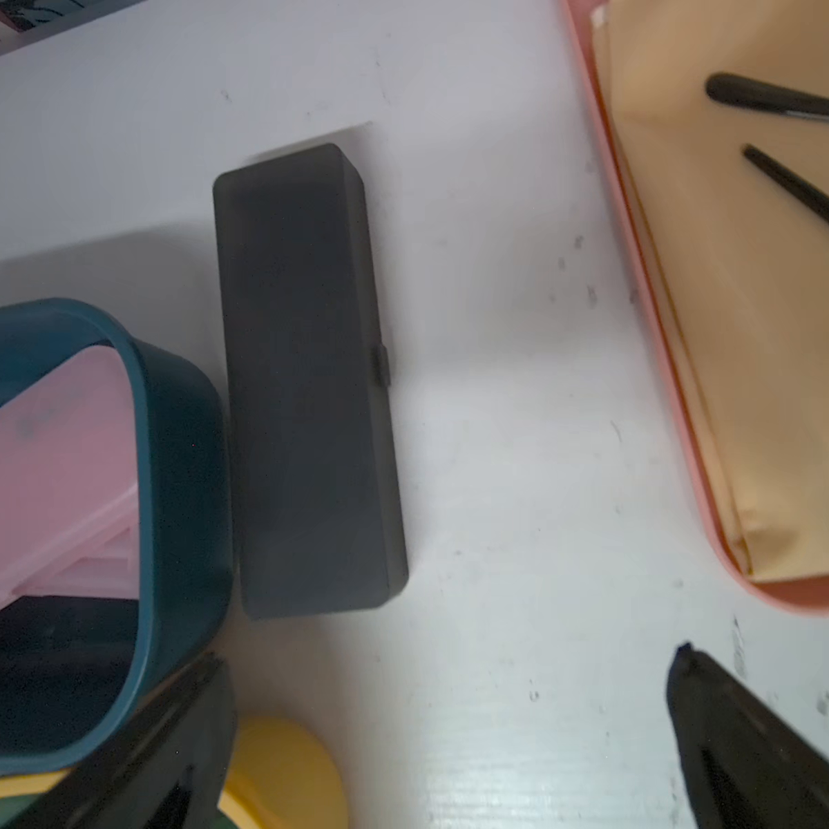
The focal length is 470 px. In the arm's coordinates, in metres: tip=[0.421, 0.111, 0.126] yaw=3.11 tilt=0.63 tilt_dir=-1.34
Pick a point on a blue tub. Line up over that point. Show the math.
Blue tub: pixel (178, 446)
Where the gripper would land: (498, 571)
Offset right in the image ≈ -0.120 m
Offset up in the image ≈ 0.048 m
Image right, in the arm's axes = (cos(yaw), sin(yaw)) = (cos(3.11), sin(3.11)) = (-1.000, 0.032)
Image up, in the arm's axes = (-sin(yaw), cos(yaw)) = (-0.032, -1.000)
Move = offset right · image right + offset up · image up = -0.120 · (-1.000, 0.032) + 0.048 · (-0.032, -1.000) = (0.118, -0.052) m
Goal = tip + move = (0.421, 0.111) + (0.118, -0.052) = (0.539, 0.059) m
Distance to move = √(0.118² + (-0.052)²) = 0.129 m
Lined up already (within 0.02 m)? 0.129 ≥ 0.02, so no
